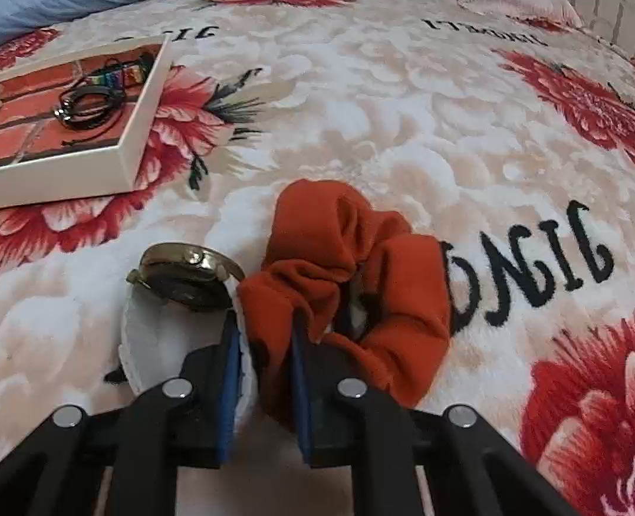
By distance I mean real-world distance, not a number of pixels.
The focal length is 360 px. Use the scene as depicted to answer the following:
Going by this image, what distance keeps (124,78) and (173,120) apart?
0.304 ft

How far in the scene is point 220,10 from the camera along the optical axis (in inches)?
17.68

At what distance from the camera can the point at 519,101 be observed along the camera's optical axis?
0.982 feet

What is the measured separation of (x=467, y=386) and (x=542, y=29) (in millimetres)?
839

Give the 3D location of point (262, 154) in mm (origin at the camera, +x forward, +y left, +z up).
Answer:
(227, 35, 67)

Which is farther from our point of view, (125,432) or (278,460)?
(278,460)

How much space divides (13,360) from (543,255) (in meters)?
0.277

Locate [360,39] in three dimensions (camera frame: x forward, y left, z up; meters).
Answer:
(0.365, -0.058, 0.249)

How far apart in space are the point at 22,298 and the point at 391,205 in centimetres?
20.5

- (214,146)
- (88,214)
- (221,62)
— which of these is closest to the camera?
(88,214)

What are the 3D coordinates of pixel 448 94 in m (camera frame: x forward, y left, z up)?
(0.288, -0.122, 0.142)

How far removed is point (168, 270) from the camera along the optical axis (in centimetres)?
12.6

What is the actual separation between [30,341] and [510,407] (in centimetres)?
21.4

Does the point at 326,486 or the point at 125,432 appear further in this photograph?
the point at 326,486

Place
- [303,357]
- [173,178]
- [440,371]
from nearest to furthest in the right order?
[303,357] < [440,371] < [173,178]

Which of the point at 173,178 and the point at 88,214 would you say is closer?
the point at 88,214

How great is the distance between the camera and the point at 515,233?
185mm

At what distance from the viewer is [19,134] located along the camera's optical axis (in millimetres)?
233

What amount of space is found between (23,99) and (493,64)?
1.839ft

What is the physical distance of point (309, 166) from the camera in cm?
21.9

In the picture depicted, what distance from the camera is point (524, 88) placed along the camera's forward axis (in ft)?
1.073

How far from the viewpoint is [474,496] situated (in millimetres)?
51

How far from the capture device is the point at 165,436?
0.062 metres
